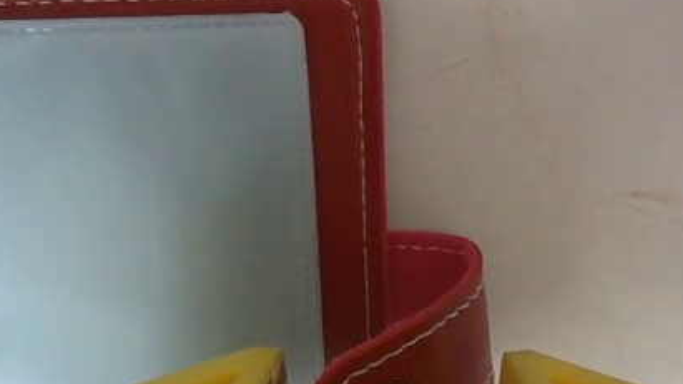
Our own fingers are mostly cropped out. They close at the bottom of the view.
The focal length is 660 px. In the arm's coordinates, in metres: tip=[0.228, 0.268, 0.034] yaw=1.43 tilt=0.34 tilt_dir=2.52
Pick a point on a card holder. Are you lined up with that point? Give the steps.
Card holder: at (92, 160)
Spot straight below the gripper: (395, 381)
Offset right in the image ≈ -0.045 m
Offset up in the image ≈ 0.030 m
Image right, in the arm's axes = (cos(yaw), sin(yaw)) = (cos(1.43), sin(1.43)) = (0.140, 0.990)
Image up, in the arm's axes = (-sin(yaw), cos(yaw)) = (-0.990, 0.140)
Move = offset right × image right + offset up × image up = -0.045 × (0.140, 0.990) + 0.030 × (-0.990, 0.140) = (-0.036, -0.040) m
New position = tip + move = (0.228, 0.268) + (-0.036, -0.040) = (0.192, 0.228) m
Distance to move = √((-0.036)² + (-0.040)²) = 0.054 m
Lined up (within 0.02 m)? 0.054 ≥ 0.02, so no
